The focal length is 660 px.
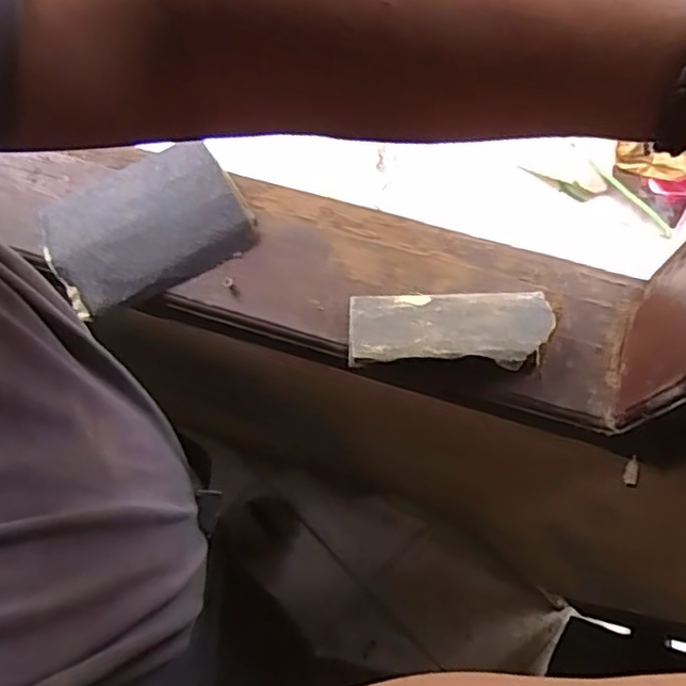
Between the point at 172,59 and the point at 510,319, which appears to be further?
the point at 510,319

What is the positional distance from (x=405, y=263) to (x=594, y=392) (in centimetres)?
16.9

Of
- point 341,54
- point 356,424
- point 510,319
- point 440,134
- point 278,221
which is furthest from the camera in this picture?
point 356,424

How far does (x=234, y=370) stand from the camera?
93.8cm

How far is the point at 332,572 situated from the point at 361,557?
0.060m

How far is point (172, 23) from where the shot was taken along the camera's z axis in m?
0.205

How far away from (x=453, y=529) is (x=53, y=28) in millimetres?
1127

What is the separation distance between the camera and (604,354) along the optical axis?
477 mm

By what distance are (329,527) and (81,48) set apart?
113.6 cm

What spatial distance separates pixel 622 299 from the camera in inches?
19.38

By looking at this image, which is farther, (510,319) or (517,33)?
(510,319)

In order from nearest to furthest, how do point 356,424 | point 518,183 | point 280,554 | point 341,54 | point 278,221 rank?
point 341,54 < point 278,221 < point 356,424 < point 280,554 < point 518,183

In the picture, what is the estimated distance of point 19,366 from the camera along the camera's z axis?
281mm

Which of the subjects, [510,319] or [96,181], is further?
[96,181]

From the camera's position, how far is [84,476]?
1.017ft

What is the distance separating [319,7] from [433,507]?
1114 mm

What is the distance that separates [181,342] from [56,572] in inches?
26.50

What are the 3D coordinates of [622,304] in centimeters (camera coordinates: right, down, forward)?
(20.9, -2.9, 49.0)

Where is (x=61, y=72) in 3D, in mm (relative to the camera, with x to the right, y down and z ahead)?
(-90, -87, 210)

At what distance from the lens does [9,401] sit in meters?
0.270

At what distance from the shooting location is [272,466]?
130.2 centimetres

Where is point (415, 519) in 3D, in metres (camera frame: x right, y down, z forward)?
(0.136, 0.328, 1.221)

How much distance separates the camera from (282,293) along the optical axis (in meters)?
0.508
